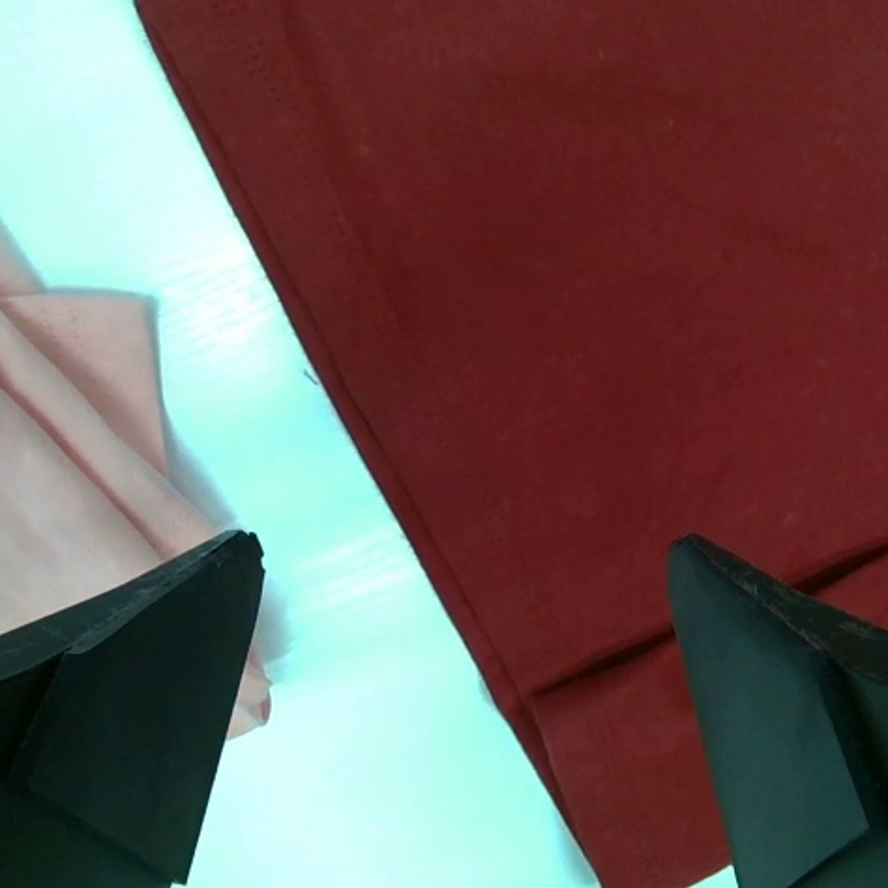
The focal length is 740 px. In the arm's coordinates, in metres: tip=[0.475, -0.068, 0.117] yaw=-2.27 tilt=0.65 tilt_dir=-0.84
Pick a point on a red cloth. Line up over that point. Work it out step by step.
Red cloth: pixel (639, 272)
Where the gripper would land: (443, 437)
Gap right in the image ≈ 0.064 m
Gap up in the image ≈ 0.053 m
Image right, in the arm's axes = (cos(yaw), sin(yaw)) = (cos(-2.27), sin(-2.27)) = (-0.644, -0.765)
Image up, in the arm's axes = (-sin(yaw), cos(yaw)) = (0.765, -0.644)
Move = gap right × image right + gap up × image up = 0.064 × (-0.644, -0.765) + 0.053 × (0.765, -0.644) = (-0.001, -0.083) m
Goal = tip + move = (0.475, -0.068) + (-0.001, -0.083) = (0.474, -0.151) m
Length of the move = √((-0.001)² + (-0.083)²) = 0.083 m
Lined up to begin with (within 0.02 m)? 0.083 ≥ 0.02, so no
